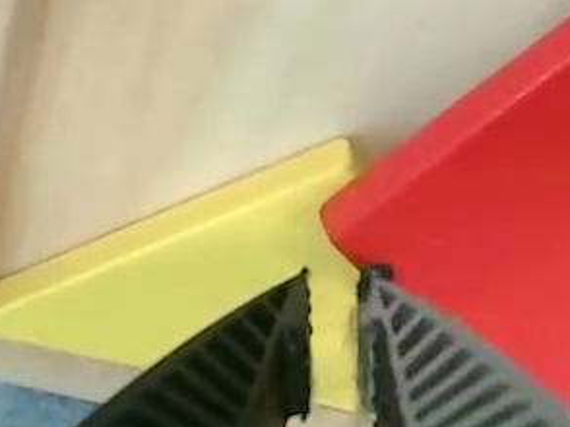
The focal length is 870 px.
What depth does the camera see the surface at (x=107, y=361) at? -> about 149mm
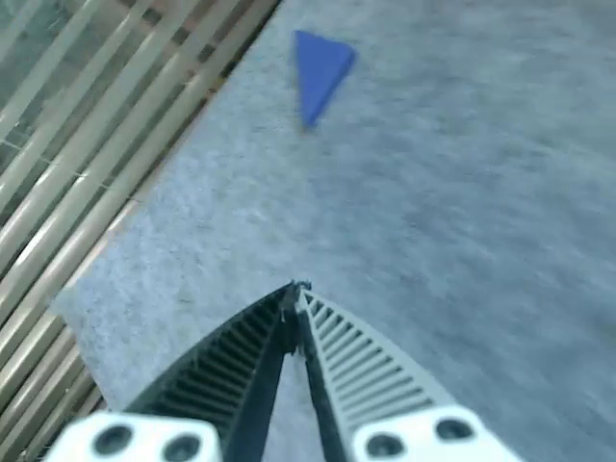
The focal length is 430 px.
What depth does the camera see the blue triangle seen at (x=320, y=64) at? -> about 264mm
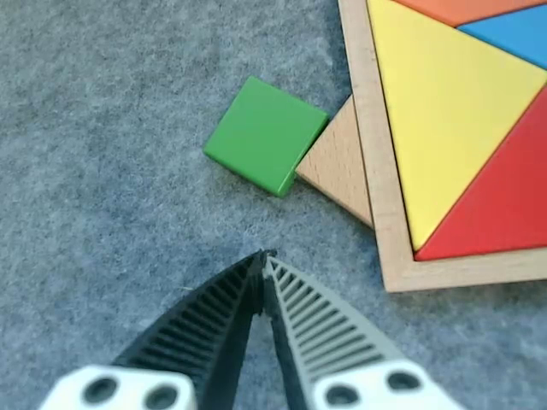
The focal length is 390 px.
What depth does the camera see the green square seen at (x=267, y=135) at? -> about 145mm
